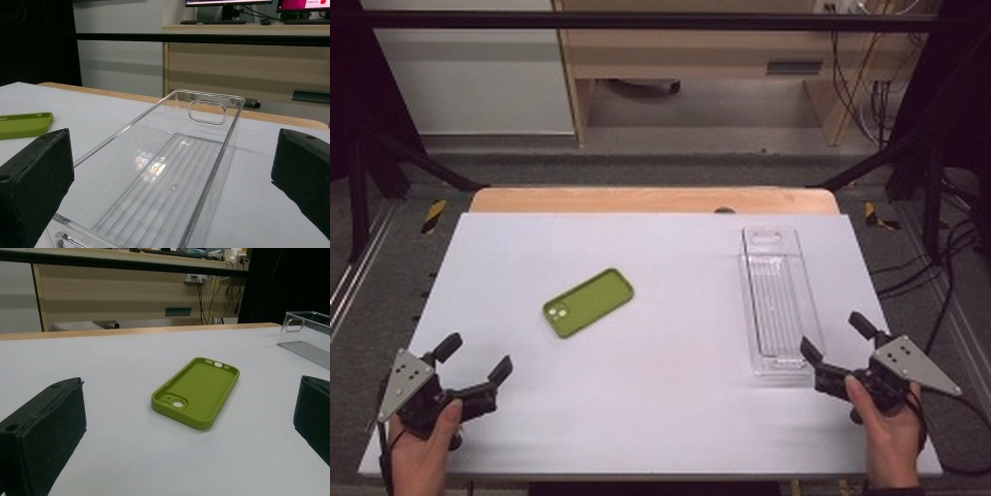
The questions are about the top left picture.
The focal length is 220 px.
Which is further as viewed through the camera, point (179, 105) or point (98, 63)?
point (98, 63)

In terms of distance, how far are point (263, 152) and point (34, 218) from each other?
11.99 inches

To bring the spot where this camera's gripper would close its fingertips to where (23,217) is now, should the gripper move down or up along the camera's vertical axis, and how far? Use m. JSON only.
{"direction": "down", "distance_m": 0.020}

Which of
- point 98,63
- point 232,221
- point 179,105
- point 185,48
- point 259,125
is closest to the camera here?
point 232,221

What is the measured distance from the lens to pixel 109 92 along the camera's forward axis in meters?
0.63

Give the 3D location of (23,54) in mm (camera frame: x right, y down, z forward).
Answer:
(-921, -453, 1395)

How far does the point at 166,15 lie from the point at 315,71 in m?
0.92

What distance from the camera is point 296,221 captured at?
0.21 m

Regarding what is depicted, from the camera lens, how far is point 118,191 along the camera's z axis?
0.740 ft

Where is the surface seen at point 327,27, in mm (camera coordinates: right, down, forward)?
(799, -476, 1144)

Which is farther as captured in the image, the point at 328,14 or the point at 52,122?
the point at 328,14

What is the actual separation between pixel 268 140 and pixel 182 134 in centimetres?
12.9

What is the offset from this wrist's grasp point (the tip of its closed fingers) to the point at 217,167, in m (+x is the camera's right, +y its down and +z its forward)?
(0.035, 0.024, 0.050)

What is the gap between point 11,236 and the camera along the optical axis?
0.192ft

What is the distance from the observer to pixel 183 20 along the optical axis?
5.634ft

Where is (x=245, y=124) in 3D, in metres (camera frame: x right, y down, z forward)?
(0.137, 0.001, 0.394)

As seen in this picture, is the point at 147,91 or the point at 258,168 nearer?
the point at 258,168

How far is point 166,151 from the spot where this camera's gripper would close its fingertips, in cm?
20.1

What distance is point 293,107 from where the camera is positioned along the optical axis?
134.9cm

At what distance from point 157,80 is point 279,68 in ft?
2.51

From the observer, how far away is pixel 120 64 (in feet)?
5.47

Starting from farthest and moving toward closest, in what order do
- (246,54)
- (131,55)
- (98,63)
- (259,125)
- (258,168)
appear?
(98,63) > (131,55) > (246,54) > (259,125) > (258,168)

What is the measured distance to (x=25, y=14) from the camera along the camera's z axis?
1341mm

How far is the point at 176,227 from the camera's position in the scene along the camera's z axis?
198mm

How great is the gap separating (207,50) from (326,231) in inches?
56.05

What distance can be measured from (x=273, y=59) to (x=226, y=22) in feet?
1.43

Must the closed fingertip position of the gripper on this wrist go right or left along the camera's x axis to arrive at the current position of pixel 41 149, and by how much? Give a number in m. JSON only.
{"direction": "left", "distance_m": 0.044}
